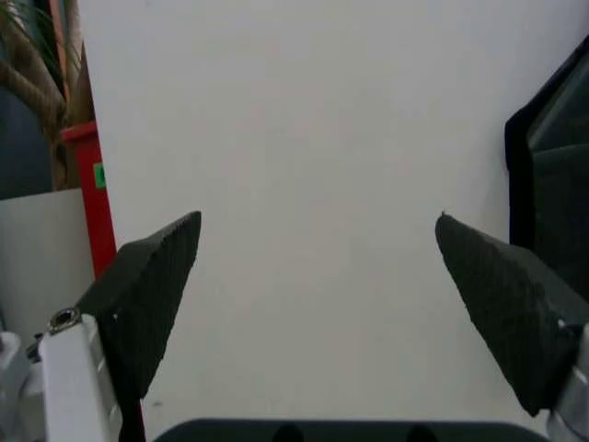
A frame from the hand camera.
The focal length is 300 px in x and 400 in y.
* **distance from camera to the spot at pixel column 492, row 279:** 9.2 centimeters
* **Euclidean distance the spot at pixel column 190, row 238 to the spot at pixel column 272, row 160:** 34.4 centimeters
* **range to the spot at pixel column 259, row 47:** 43.6 centimeters
